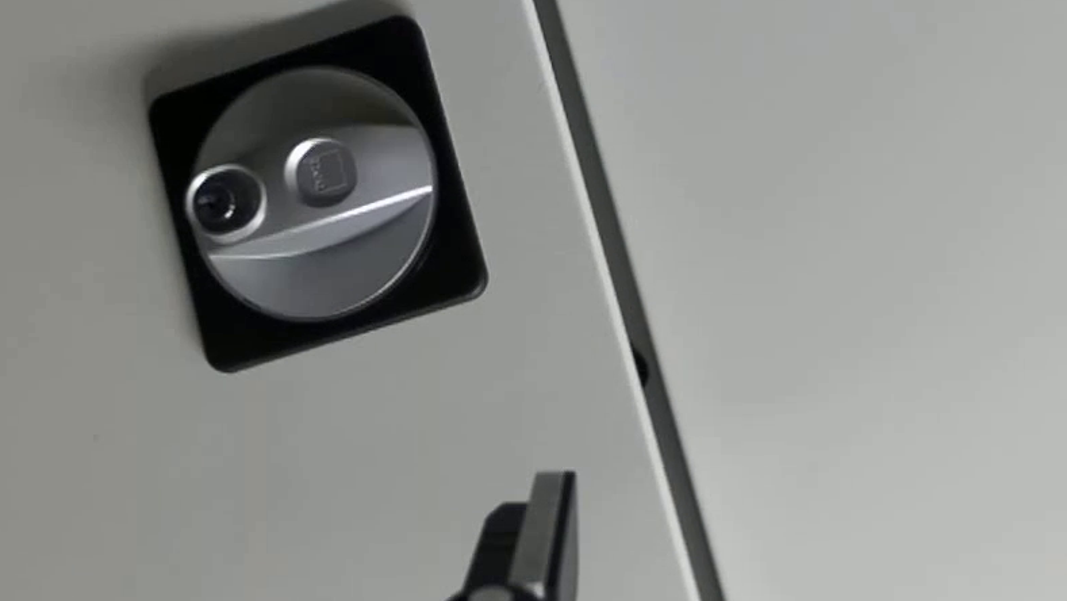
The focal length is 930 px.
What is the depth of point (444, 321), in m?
0.276
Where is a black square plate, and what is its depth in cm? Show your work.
Location: (319, 196)
Opposite edges: (174, 235), (454, 151)
Apparent size = √((454 − 174)² + (235 − 151)²) = 292 px
True size ≈ 8.9 cm
Depth = focal length × true size / apparent size = 930 × 8.9 / 292 = 28.3 cm
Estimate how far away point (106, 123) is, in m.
0.286
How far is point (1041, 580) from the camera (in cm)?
26.5
